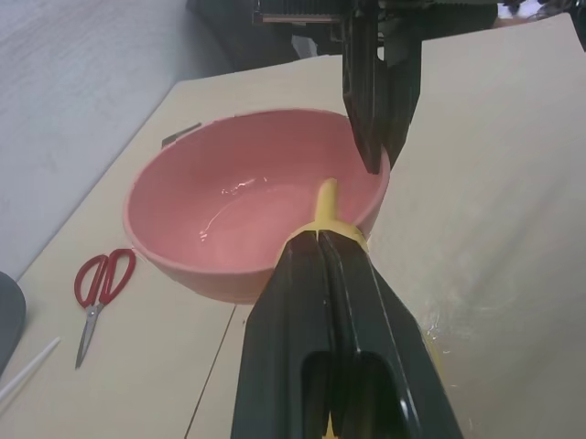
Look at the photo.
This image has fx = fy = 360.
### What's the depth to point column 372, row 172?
Roughly 158mm.

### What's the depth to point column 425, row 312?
Roughly 276mm.

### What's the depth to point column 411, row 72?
Roughly 143mm.

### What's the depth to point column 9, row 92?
Roughly 523mm.

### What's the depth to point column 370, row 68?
Roughly 141mm.

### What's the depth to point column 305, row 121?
Roughly 195mm.

